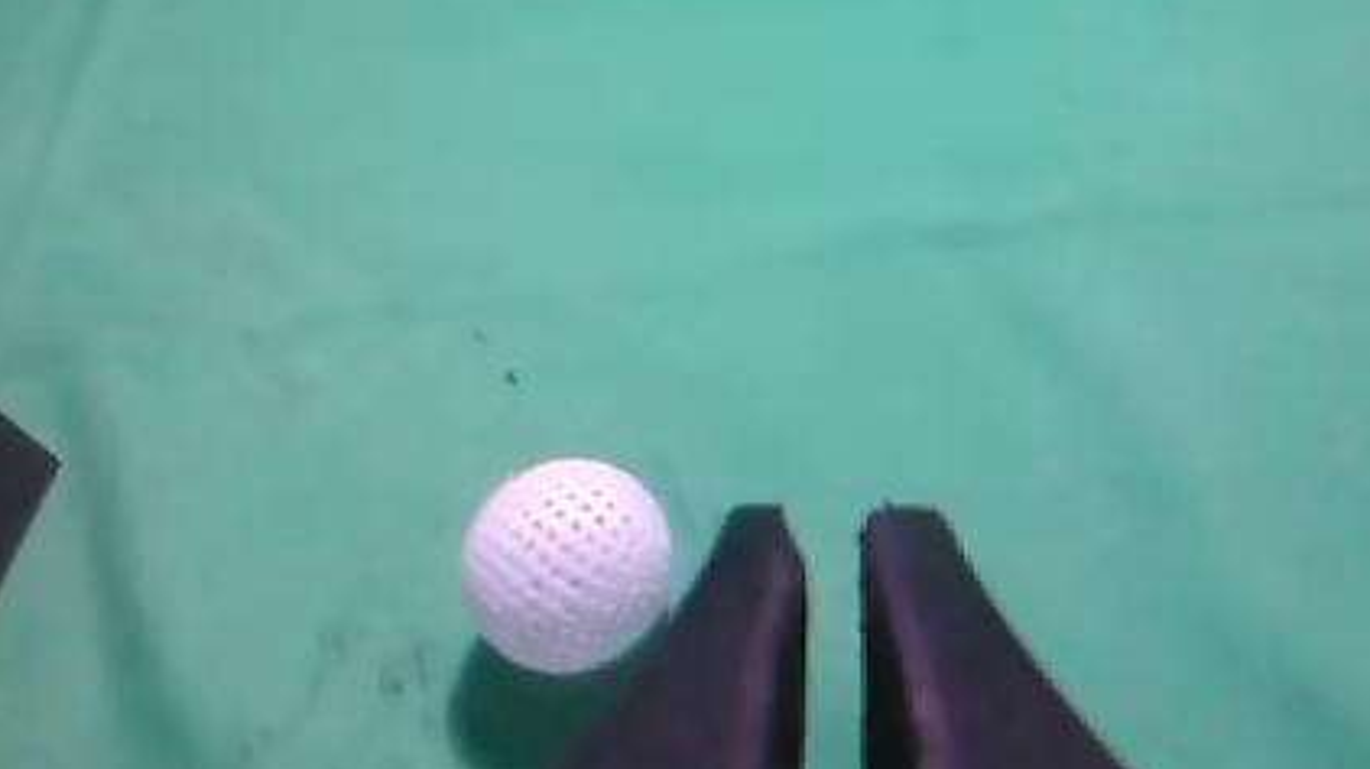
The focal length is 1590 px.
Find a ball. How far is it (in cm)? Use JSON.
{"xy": [569, 562], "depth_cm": 29.0}
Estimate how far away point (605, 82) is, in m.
0.417
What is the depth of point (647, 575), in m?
0.297
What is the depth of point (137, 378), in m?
0.385
